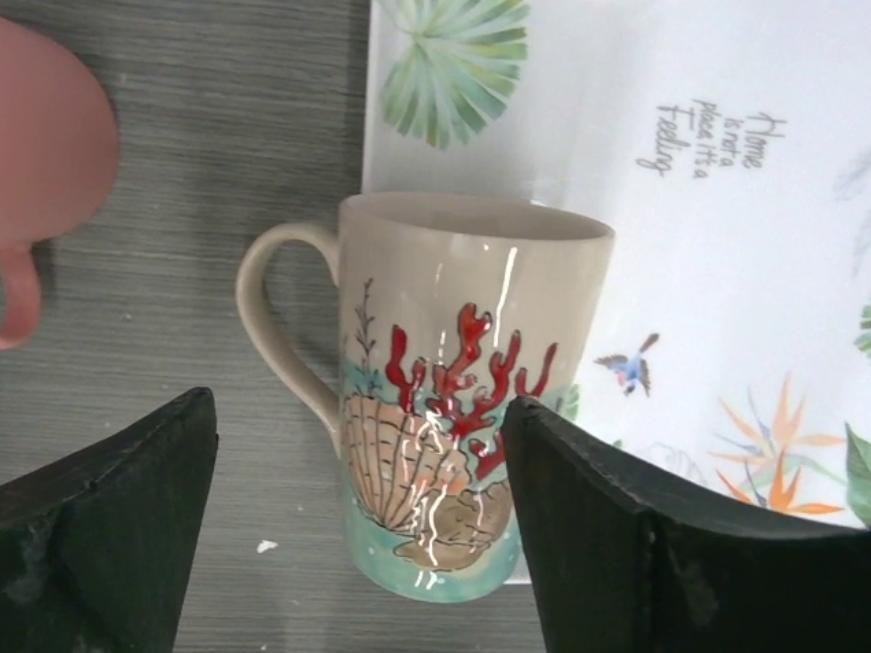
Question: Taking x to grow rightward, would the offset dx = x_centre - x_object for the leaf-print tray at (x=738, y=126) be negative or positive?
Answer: negative

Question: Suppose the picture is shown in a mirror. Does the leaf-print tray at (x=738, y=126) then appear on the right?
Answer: no

